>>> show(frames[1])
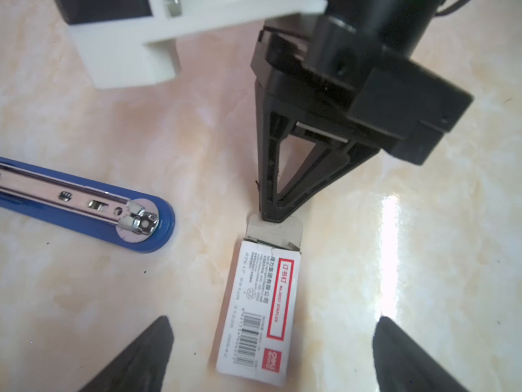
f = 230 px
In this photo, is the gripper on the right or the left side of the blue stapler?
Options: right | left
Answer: right
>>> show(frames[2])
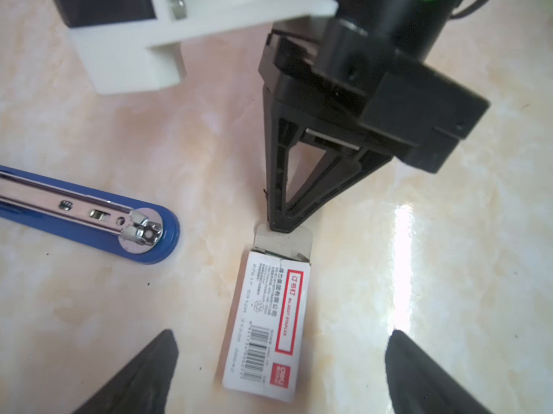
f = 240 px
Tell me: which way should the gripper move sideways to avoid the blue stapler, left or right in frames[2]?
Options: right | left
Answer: right
